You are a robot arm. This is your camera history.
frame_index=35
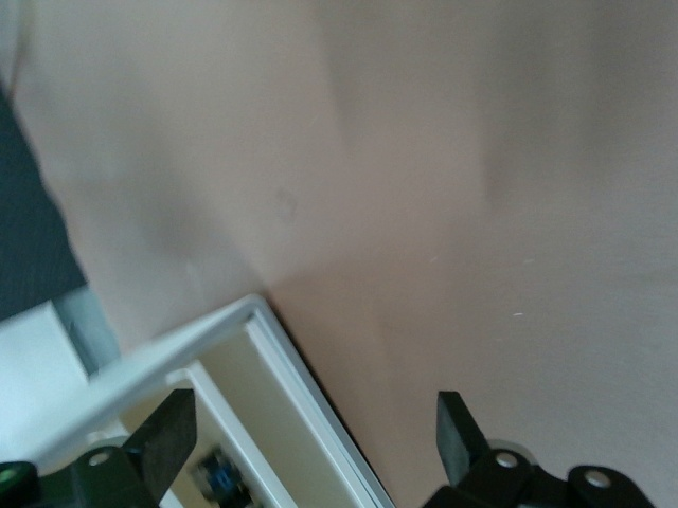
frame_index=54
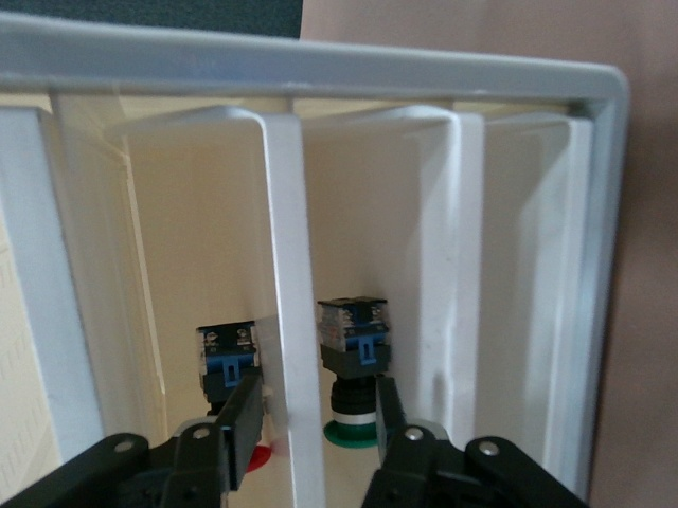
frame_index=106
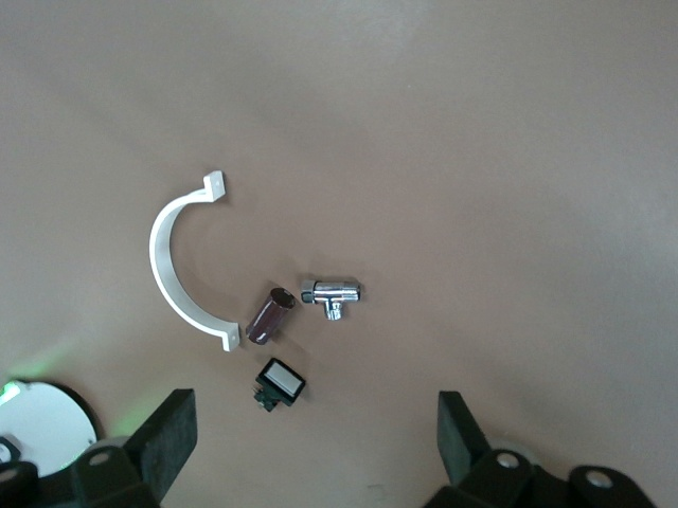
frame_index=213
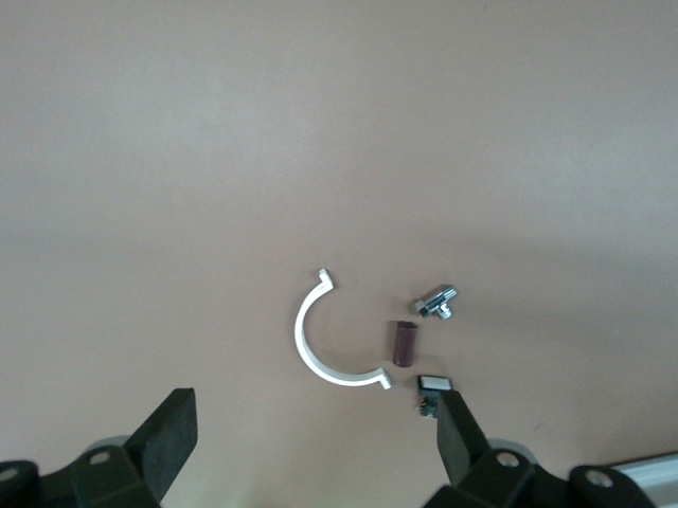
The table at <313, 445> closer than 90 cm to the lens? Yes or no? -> Yes
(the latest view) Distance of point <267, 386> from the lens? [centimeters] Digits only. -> 63.2
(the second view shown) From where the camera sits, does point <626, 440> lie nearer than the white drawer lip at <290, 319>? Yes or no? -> No
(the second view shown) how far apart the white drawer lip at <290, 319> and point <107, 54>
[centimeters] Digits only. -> 8.7
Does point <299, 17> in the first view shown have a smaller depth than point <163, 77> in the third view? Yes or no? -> Yes
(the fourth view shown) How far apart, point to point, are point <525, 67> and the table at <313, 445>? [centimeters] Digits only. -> 62.7
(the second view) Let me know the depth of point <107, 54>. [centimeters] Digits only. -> 9.7
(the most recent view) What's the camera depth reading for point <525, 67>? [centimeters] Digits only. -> 53.0
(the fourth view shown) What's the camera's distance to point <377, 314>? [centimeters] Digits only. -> 60.3
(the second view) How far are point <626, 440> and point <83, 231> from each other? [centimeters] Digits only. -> 24.7
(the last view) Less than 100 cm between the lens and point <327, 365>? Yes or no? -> Yes
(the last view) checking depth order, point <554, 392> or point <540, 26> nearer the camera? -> point <540, 26>
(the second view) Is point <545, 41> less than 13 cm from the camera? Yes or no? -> No
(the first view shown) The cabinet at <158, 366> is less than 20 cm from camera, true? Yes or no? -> No
